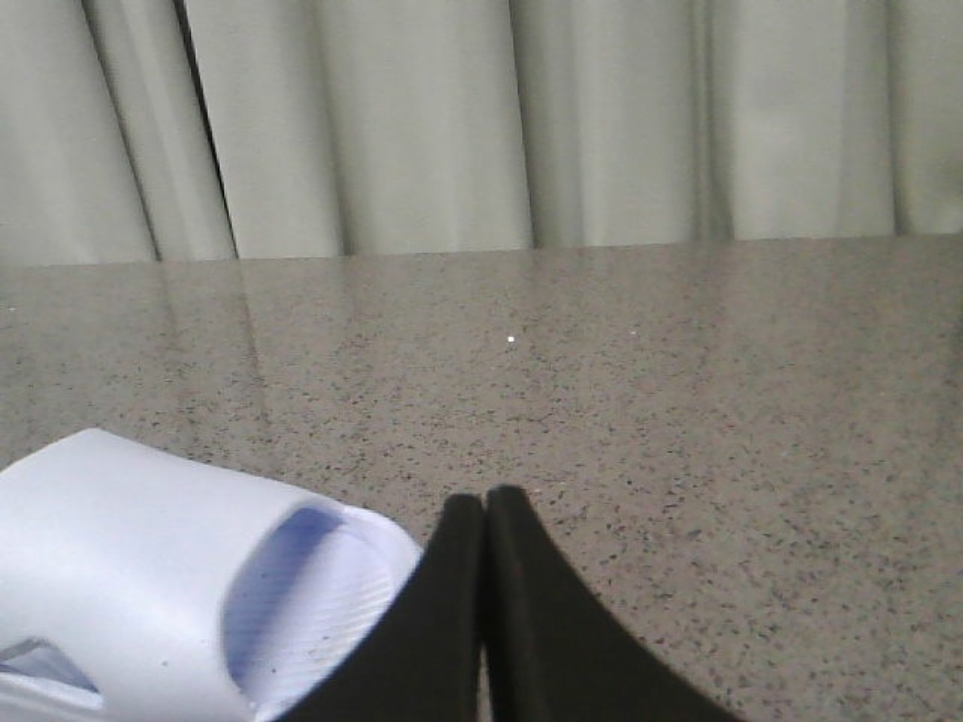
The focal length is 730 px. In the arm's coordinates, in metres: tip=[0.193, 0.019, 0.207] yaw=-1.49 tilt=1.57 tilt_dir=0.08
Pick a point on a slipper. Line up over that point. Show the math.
Slipper: at (182, 590)
Spot straight below the gripper: below the image
Error right in the image: about -0.082 m
Error up in the image: about 0.057 m
Image right, in the arm's axes = (cos(yaw), sin(yaw)) = (cos(-1.49), sin(-1.49)) = (0.081, -0.997)
Image up, in the arm's axes = (-sin(yaw), cos(yaw)) = (0.997, 0.081)
Move = error right * image right + error up * image up = -0.082 * (0.081, -0.997) + 0.057 * (0.997, 0.081) = (0.050, 0.086) m
New position = tip + move = (0.193, 0.019) + (0.050, 0.086) = (0.243, 0.105) m
Distance to move = sqrt(0.050^2 + 0.086^2) = 0.099 m
Lined up already (within 0.02 m)? 0.099 >= 0.02, so no
